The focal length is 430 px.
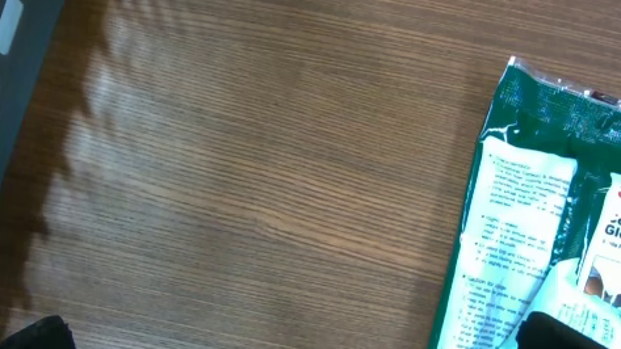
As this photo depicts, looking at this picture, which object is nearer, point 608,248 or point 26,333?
point 26,333

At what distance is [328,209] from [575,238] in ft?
0.442

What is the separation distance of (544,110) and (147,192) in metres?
0.229

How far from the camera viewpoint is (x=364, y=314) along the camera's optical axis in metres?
0.235

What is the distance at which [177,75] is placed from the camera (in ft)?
0.803

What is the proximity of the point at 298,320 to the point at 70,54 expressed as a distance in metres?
0.201

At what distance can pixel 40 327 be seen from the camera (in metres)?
0.081

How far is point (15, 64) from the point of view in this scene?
0.678 ft

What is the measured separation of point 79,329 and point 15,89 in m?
0.132

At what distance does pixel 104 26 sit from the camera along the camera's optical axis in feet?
0.807

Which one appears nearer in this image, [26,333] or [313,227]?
[26,333]

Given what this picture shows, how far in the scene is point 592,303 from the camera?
219 mm

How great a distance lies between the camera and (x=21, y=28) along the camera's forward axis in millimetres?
203

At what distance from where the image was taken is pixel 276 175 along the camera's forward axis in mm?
242

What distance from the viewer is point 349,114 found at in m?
0.248

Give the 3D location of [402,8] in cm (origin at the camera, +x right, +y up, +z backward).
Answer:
(5.4, 9.8, -25.7)

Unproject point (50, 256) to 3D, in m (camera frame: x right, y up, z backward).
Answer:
(-0.145, -0.046, -0.230)

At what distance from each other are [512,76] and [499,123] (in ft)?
0.094

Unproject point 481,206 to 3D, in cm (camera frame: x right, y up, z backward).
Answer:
(9.2, -1.8, -23.2)

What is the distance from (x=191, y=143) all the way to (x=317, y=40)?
0.311 ft

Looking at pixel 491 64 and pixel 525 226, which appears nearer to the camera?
pixel 525 226
